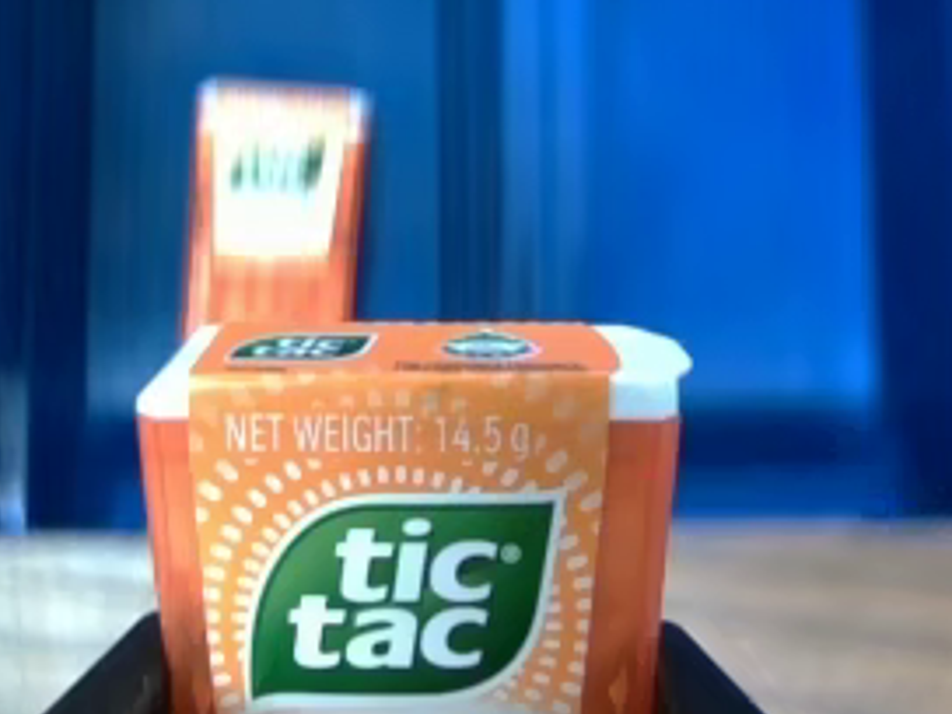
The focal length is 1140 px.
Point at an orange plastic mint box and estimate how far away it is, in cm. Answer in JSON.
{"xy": [407, 474], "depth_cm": 7.3}
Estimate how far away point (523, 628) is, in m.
0.07
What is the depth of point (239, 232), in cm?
20.9
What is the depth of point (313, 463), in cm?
7.3
